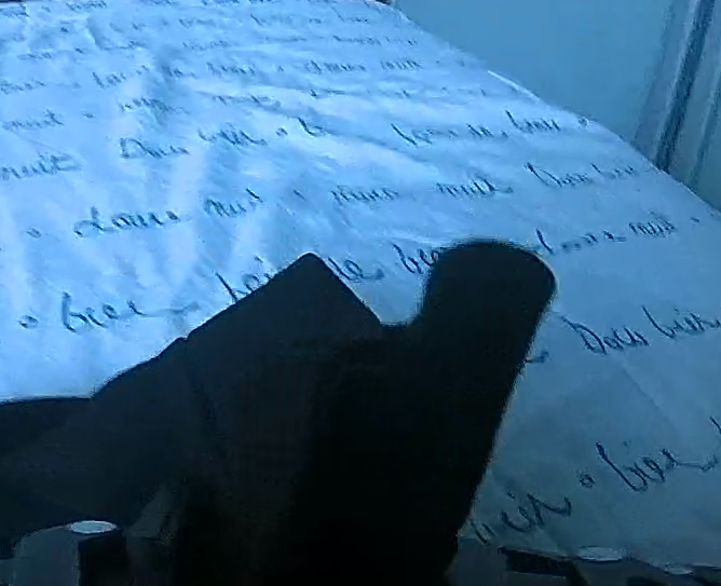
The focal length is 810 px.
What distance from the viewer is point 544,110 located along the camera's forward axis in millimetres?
528

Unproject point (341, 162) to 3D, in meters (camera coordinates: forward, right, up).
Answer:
(0.421, -0.009, 0.069)

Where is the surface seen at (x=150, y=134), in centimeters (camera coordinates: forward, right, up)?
(42.0, -11.3, 8.7)

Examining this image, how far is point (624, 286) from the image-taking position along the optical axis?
1.143 ft

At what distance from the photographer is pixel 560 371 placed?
29.2 centimetres

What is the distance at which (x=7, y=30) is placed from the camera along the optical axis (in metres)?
0.58

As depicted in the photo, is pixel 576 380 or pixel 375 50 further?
pixel 375 50

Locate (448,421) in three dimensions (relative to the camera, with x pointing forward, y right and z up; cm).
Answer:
(8.7, 1.0, -1.4)

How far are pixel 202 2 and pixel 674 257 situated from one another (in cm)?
50.9

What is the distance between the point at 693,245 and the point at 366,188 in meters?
0.17

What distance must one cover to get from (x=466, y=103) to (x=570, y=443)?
0.31 m

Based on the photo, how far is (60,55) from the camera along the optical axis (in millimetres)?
535

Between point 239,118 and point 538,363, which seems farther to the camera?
point 239,118

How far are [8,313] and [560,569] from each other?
236mm

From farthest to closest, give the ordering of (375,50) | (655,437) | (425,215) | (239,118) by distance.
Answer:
(375,50)
(239,118)
(425,215)
(655,437)

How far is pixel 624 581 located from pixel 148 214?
295 mm

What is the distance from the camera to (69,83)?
483 millimetres

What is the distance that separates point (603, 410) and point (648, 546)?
6.2 cm

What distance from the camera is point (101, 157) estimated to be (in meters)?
0.39

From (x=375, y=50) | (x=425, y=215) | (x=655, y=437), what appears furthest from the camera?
(x=375, y=50)

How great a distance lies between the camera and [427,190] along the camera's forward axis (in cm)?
40.5

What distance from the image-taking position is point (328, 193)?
15.13 inches

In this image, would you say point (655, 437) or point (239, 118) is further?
point (239, 118)
